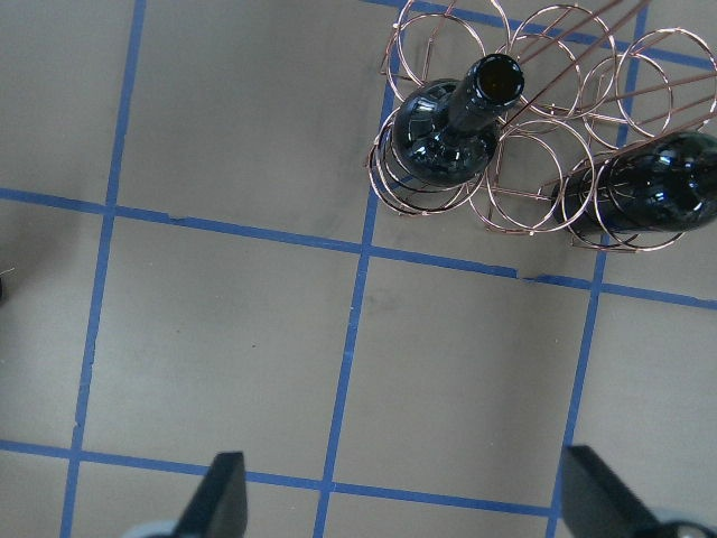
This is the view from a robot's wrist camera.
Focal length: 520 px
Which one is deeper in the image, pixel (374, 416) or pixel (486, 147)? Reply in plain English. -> Pixel (374, 416) is the farther one.
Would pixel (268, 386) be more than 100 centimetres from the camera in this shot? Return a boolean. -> false
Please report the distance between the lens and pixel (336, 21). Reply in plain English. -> That's 49.2 centimetres.
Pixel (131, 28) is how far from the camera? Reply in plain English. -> Estimated at 47.9 centimetres.
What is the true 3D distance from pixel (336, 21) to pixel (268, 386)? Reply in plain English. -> I get 35.8 centimetres.
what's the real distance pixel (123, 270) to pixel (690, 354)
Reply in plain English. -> Just about 57.9 centimetres.
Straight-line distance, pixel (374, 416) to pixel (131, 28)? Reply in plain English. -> About 43.7 centimetres apart.
